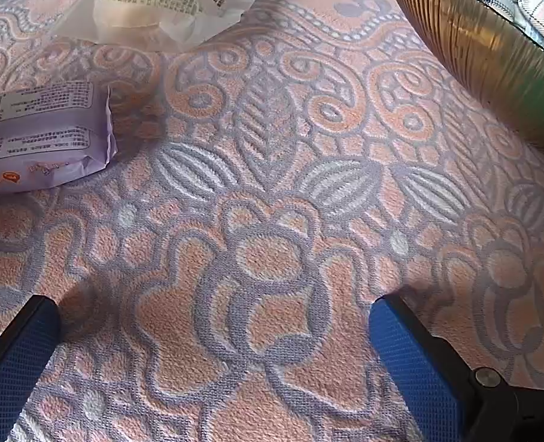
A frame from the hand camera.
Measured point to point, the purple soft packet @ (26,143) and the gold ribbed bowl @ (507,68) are 186 mm apart.
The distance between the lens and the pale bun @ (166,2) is 148 mm.
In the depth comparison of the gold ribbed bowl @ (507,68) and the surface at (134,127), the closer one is the gold ribbed bowl @ (507,68).
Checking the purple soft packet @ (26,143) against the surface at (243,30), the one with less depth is the purple soft packet @ (26,143).
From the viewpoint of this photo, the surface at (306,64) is 177 mm away.
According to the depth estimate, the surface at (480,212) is 143 mm from the camera.
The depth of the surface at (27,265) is 109 mm.
